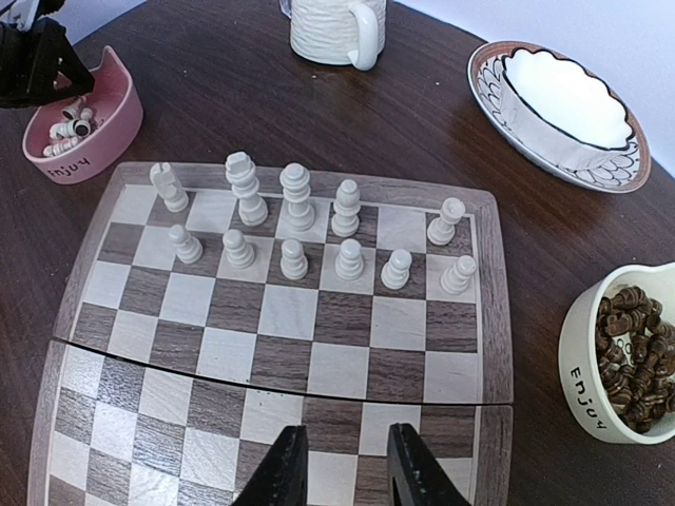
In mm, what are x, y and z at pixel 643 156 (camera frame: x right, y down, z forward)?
(296, -92, 256)

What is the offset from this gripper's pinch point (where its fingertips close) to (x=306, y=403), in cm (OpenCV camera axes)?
(-2.0, 2.4, 8.0)

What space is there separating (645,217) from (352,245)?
1.020 feet

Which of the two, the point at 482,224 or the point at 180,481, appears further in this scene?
the point at 482,224

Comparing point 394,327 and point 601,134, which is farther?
point 601,134

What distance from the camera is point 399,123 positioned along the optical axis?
29.6cm

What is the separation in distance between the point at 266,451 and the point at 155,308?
0.10 m

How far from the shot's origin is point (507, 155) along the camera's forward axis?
286mm

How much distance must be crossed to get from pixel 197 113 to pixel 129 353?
0.22 metres

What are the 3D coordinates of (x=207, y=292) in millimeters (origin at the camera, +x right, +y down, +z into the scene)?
(-78, 25, 197)

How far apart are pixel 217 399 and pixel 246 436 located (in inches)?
0.99

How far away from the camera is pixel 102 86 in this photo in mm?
293

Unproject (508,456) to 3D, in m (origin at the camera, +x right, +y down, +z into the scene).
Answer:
(0.091, 0.113, 0.159)

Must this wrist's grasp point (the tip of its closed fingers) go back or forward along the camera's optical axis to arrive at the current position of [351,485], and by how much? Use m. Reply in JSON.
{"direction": "forward", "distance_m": 0.062}

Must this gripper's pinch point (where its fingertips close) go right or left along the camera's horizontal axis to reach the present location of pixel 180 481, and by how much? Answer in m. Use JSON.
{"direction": "left", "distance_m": 0.087}

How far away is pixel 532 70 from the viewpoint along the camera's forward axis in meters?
0.29

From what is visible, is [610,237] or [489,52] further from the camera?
[489,52]

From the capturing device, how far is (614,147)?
9.81 inches

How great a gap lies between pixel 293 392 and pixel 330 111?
23.3 centimetres

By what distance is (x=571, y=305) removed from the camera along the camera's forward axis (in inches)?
8.90

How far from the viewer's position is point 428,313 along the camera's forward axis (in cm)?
19.6

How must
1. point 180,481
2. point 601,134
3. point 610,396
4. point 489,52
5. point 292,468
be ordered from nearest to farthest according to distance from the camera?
point 292,468 → point 180,481 → point 610,396 → point 601,134 → point 489,52

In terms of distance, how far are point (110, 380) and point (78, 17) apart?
58.3 centimetres

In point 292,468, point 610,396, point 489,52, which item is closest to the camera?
point 292,468

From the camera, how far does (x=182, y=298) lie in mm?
194

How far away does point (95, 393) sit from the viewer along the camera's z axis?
0.541ft

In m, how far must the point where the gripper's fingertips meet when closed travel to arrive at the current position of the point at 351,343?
0.10
